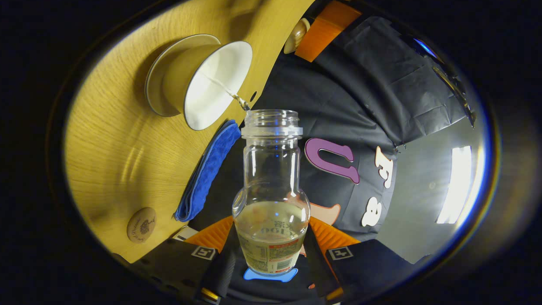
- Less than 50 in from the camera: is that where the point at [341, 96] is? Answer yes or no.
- Yes.
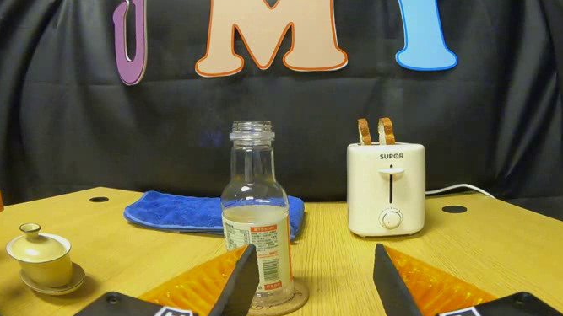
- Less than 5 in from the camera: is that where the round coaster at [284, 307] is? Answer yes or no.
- No.
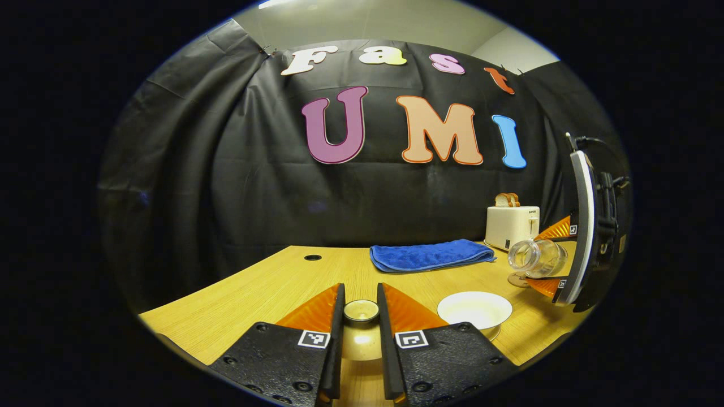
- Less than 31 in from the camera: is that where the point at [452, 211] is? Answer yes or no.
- Yes.
